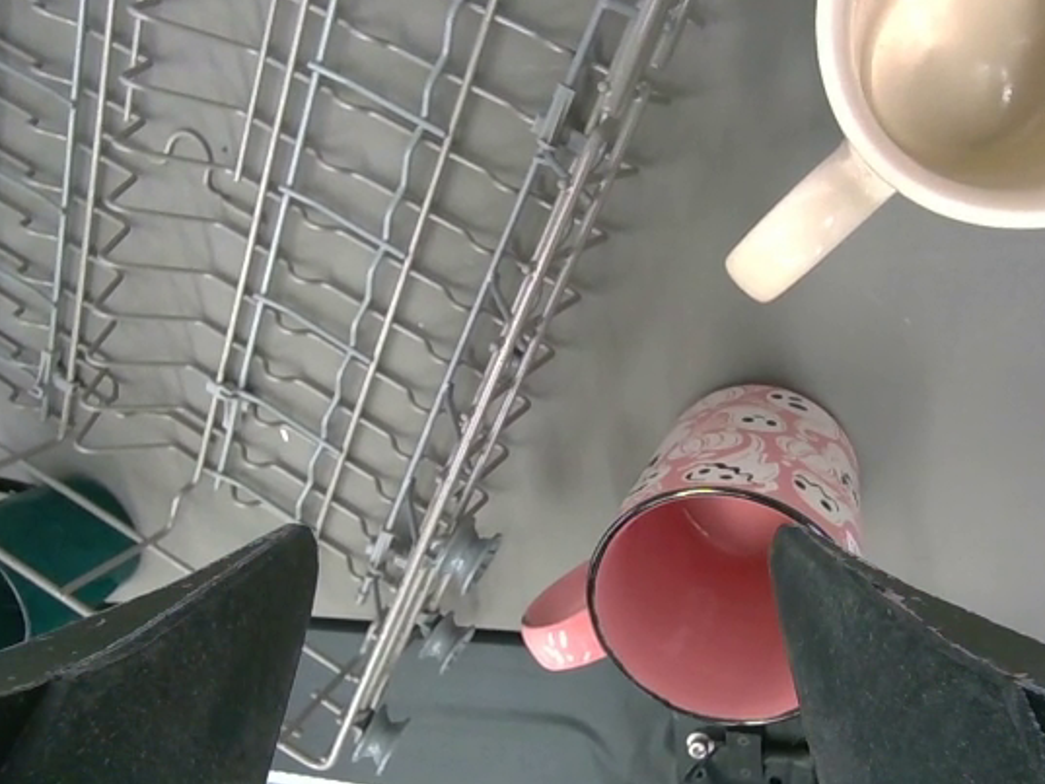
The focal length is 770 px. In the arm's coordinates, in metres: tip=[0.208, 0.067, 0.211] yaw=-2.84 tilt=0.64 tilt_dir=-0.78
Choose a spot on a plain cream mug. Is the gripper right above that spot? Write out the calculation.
Plain cream mug: pixel (970, 61)
Spot straight below the gripper: (701, 346)
Gap right in the image ≈ 0.088 m
Gap up in the image ≈ 0.110 m
Image right, in the arm's axes = (cos(yaw), sin(yaw)) = (cos(-2.84), sin(-2.84)) = (-0.955, -0.297)
Image up, in the arm's axes = (-sin(yaw), cos(yaw)) = (0.297, -0.955)
Move = gap right × image right + gap up × image up = 0.088 × (-0.955, -0.297) + 0.110 × (0.297, -0.955) = (-0.051, -0.131) m
Target = tip + move = (0.208, 0.067) + (-0.051, -0.131) = (0.157, -0.064) m
Length of the move = √((-0.051)² + (-0.131)²) = 0.141 m
Lined up (within 0.02 m)? 0.141 ≥ 0.02, so no
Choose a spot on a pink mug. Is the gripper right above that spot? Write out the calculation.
Pink mug: pixel (765, 460)
Spot straight below the gripper: (701, 346)
Gap right in the image ≈ 0.035 m
Gap up in the image ≈ -0.017 m
Image right, in the arm's axes = (cos(yaw), sin(yaw)) = (cos(-2.84), sin(-2.84)) = (-0.955, -0.297)
Image up, in the arm's axes = (-sin(yaw), cos(yaw)) = (0.297, -0.955)
Move = gap right × image right + gap up × image up = 0.035 × (-0.955, -0.297) + (-0.017) × (0.297, -0.955) = (-0.038, 0.006) m
Target = tip + move = (0.208, 0.067) + (-0.038, 0.006) = (0.170, 0.073) m
Length of the move = √((-0.038)² + 0.006²) = 0.038 m
Lined up (within 0.02 m)? 0.038 ≥ 0.02, so no
